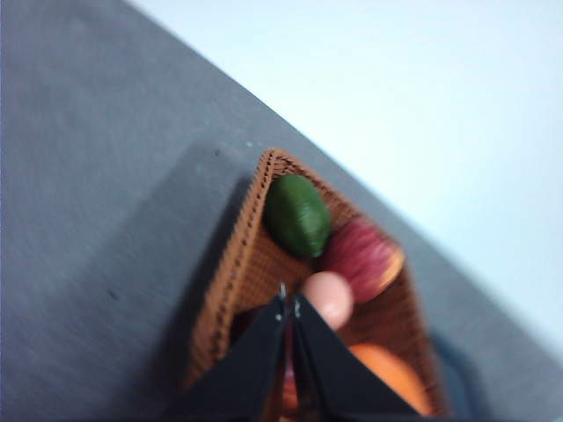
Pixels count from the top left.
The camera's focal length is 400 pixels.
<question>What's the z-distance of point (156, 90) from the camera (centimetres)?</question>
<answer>48.5 centimetres</answer>
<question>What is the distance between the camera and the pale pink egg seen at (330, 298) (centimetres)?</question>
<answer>30.5 centimetres</answer>
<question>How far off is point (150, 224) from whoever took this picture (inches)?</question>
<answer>12.1 inches</answer>
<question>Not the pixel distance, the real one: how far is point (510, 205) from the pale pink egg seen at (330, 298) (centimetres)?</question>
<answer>62.2 centimetres</answer>
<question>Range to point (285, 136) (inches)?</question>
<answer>25.7 inches</answer>
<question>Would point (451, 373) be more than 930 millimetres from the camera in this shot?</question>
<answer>no</answer>
